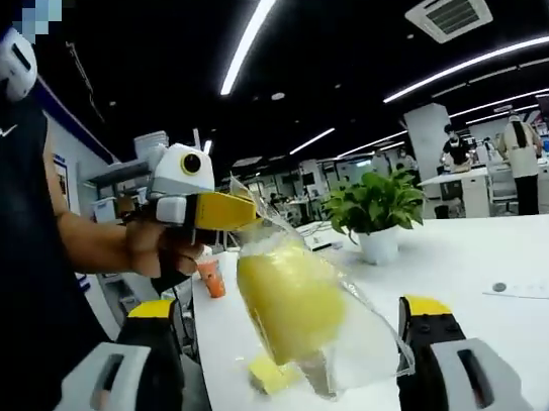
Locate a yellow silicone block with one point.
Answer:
(286, 297)

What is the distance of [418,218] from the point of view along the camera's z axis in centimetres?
62.1

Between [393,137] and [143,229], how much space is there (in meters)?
6.17

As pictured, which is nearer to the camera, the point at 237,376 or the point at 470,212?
the point at 237,376

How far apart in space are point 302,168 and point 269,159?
3.306 ft

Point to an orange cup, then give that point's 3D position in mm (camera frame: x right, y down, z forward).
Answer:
[210,278], at (-243, 273, 746)

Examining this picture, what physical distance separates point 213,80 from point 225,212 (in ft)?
9.62

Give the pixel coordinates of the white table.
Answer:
(531, 261)

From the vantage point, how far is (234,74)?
7.218 ft

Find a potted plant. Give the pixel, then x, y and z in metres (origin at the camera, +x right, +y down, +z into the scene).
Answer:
(374,211), at (0.290, 0.017, 0.570)

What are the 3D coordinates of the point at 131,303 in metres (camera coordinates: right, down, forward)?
(-1.650, 1.101, 1.838)

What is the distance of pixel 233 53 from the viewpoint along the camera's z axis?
1.90 m

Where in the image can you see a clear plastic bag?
[364, 342]

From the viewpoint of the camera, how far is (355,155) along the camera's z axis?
556.4 cm

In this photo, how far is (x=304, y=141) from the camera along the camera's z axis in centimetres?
546.2

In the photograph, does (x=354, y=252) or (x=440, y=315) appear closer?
(x=440, y=315)

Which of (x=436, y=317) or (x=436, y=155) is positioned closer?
(x=436, y=317)

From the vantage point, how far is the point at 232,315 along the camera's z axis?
0.59 meters

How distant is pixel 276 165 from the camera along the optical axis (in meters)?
6.09

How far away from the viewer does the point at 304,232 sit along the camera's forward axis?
1567mm

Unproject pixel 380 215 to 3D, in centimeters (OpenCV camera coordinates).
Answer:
(33.4, 3.2, 61.3)

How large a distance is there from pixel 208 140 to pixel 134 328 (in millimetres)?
4693
